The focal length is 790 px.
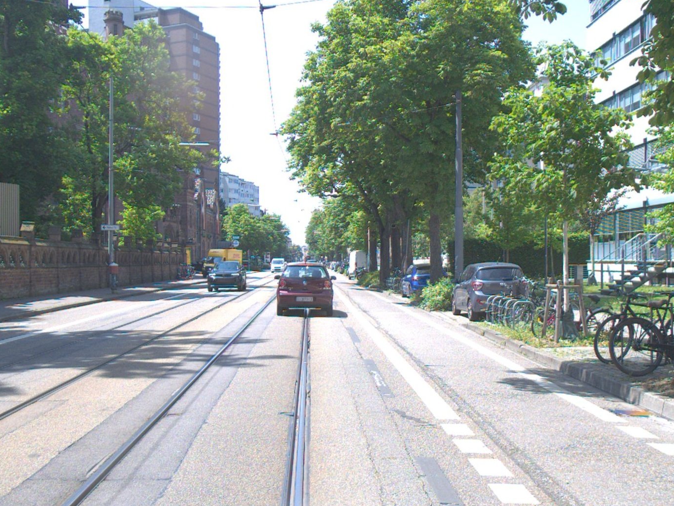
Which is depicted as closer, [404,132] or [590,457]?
[590,457]

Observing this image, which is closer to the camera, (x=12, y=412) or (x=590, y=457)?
(x=590, y=457)

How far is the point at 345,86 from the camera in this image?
29822 millimetres

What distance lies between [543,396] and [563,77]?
749 centimetres

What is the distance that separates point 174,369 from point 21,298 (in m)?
21.2

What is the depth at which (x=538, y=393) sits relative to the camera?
962 centimetres

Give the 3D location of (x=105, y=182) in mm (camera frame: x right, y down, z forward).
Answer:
(-14326, -4184, 49282)

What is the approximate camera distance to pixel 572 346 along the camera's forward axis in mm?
13833

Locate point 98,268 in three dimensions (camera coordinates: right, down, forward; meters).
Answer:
(-12.54, 0.79, 41.63)

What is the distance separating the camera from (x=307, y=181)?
53.3 metres

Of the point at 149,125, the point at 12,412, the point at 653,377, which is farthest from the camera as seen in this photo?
the point at 149,125

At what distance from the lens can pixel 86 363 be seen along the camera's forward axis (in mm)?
12308

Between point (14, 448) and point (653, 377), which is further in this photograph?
point (653, 377)

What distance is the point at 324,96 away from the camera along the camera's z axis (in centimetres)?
3028

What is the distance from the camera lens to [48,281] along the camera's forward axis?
33787mm

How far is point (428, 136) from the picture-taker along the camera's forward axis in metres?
28.2

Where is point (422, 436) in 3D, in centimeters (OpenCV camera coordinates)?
(76, 156, 708)

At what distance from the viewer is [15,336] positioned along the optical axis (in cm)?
1743

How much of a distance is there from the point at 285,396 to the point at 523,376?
146 inches

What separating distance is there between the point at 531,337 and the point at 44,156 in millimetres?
27766

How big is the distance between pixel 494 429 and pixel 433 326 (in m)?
11.7

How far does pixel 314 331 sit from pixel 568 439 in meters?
10.8

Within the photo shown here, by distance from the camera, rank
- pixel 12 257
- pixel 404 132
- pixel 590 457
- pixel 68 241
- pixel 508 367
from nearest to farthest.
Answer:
pixel 590 457, pixel 508 367, pixel 12 257, pixel 404 132, pixel 68 241
